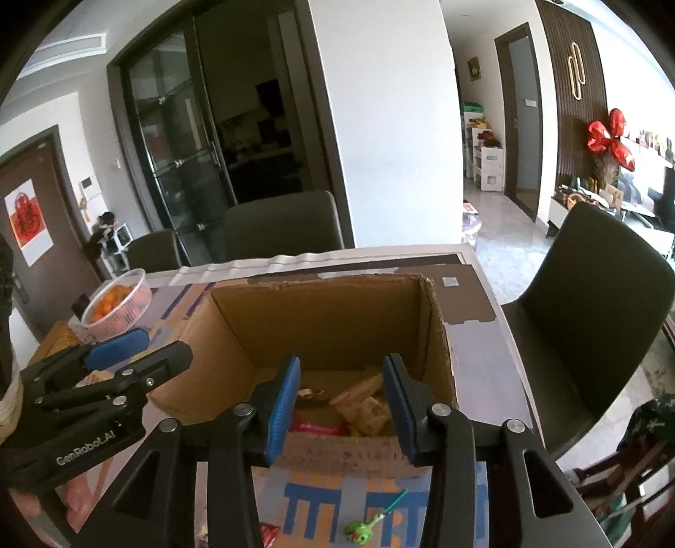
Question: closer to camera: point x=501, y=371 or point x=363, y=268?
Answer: point x=501, y=371

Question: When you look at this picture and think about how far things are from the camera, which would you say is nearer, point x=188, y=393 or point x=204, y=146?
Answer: point x=188, y=393

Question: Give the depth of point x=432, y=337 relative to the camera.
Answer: 0.207 m

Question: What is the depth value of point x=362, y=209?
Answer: 1.294 m

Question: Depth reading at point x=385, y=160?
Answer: 1.118 m

